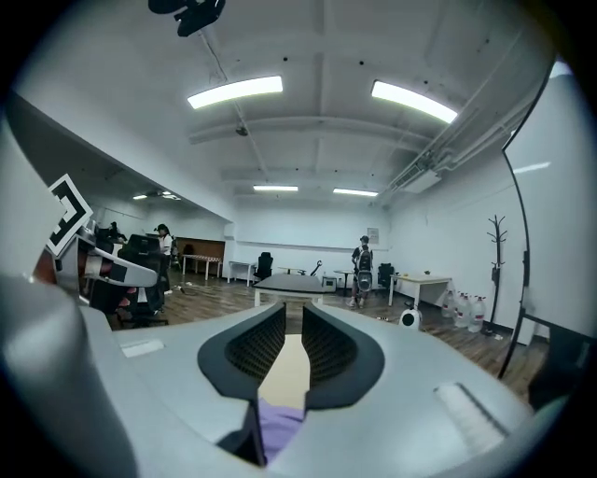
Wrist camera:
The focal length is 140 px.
Q1. Which of point column 406, row 272 or point column 341, row 195 is the shorter distance from the camera?
A1. Point column 406, row 272

Q2. Distance from point column 216, row 235 to point column 205, row 158?
A2. Approximately 286 cm

Q3. Find the depth of point column 370, row 311.
A3. Approximately 256 cm

Q4. Camera-to-point column 205, row 158 range?
A4. Approximately 304 cm

Q5. In this picture, how far from the camera is point column 326, row 217?
A5. Approximately 482 cm

